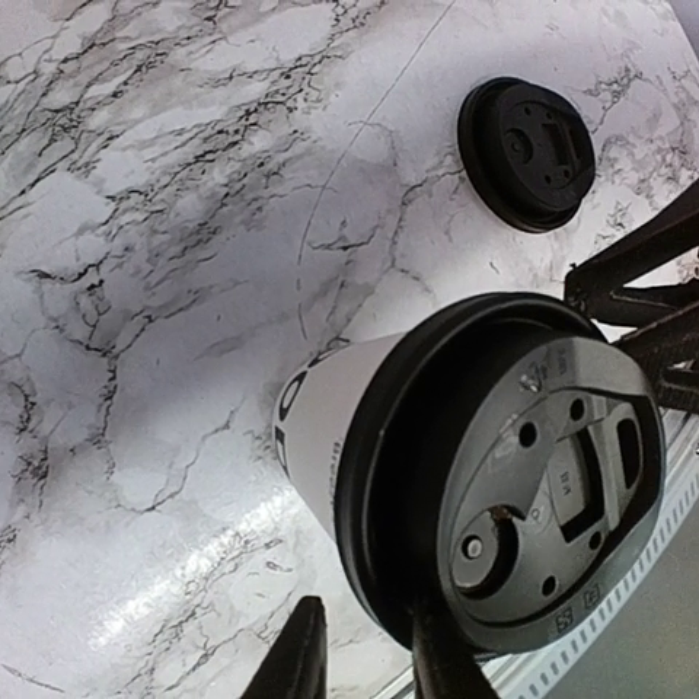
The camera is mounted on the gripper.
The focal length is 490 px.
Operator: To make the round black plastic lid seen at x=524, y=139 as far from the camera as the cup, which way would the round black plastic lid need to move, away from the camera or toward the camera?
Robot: toward the camera
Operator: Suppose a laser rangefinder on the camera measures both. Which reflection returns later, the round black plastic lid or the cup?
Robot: the round black plastic lid
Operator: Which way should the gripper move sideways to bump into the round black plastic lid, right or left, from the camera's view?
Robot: right
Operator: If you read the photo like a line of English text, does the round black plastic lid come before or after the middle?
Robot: after
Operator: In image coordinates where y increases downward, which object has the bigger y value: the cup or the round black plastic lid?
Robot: the cup
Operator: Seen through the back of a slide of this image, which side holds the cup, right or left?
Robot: left
